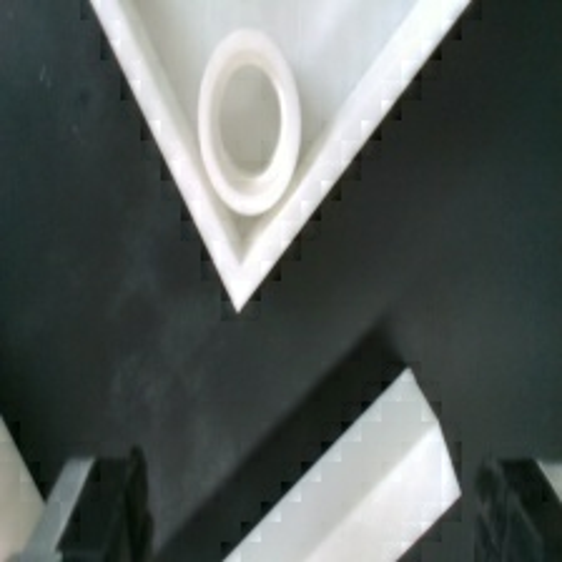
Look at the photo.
camera-nearest of the leg at (377, 477) and pixel (217, 99) ... pixel (217, 99)
camera-nearest of the round socket at (252, 121) and pixel (513, 390) ... round socket at (252, 121)
camera-nearest of pixel (264, 365) and pixel (224, 79) ... pixel (224, 79)
est. distance the leg at (377, 477) to the round socket at (252, 121) (mm) ... 91
pixel (430, 262) depth value (mm) ... 168
distance between pixel (513, 390) and pixel (498, 38) (mm) ... 87
Distance (pixel (224, 79), pixel (217, 99)) (mm) ... 5
pixel (498, 38) camera range (mm) ... 158
